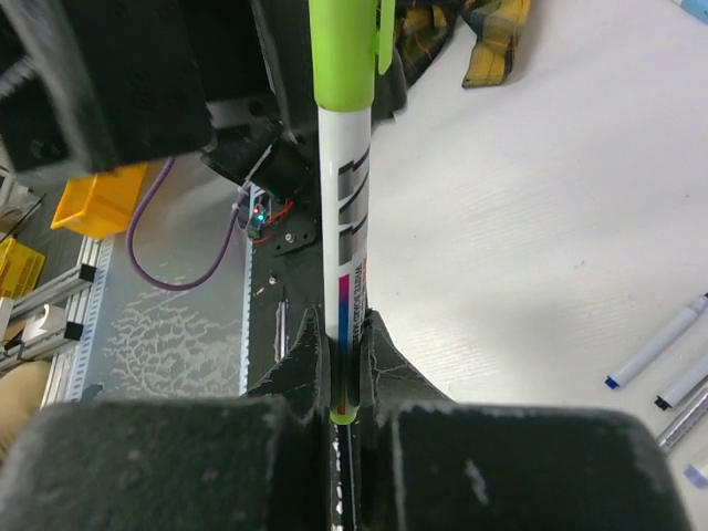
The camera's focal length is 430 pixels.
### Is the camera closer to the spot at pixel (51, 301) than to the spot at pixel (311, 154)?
no

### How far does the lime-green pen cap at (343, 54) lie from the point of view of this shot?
approximately 7.2 cm

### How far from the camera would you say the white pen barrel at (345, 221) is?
approximately 9.1 cm

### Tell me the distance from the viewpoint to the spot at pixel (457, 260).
approximately 38.5 cm

